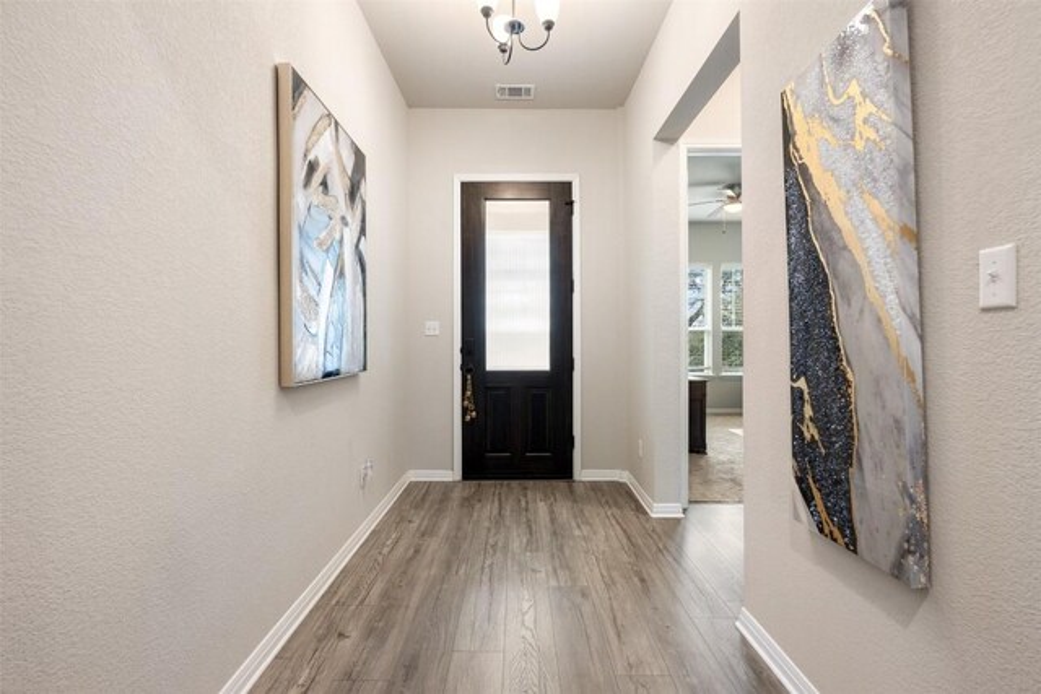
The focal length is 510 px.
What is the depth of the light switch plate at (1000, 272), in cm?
88.8
